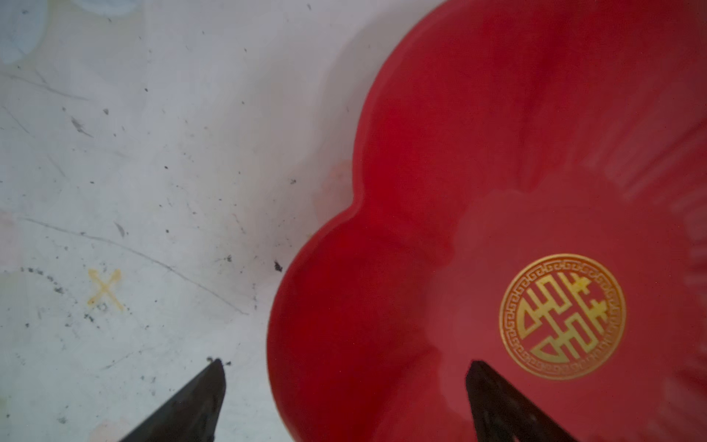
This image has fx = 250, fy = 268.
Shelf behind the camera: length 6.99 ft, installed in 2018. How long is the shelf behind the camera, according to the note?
The shelf is 6.99 ft long.
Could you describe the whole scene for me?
A red dish with a scalloped, flower-like edge and a round gold emblem inside sits on a pale, scuffed and speckled surface. Two dark, blurry gripper tips poke in from the bottom of the view.
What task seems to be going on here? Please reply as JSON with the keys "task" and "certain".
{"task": "possibly reaching toward or handling the item in front of the gripper", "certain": false}
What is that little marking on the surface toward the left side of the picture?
A yellow X-shaped mark
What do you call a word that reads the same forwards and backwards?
A word that reads the same in both directions is called a palindrome.
The gold emblem at [562, 317] less wide than 96 mm? Write 1 for yes and 0 for no.
1
